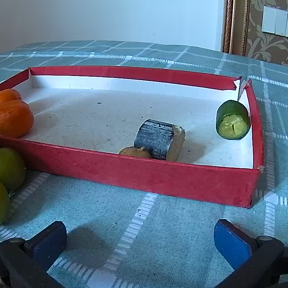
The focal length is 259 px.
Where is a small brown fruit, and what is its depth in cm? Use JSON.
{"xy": [134, 151], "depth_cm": 18.5}
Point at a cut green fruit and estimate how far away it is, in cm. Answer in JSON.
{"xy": [233, 120], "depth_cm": 22.7}
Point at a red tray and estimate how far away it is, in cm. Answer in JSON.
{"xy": [108, 171], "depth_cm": 18.2}
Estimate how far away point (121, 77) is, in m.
0.333
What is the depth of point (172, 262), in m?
0.142
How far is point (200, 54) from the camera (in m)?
0.526
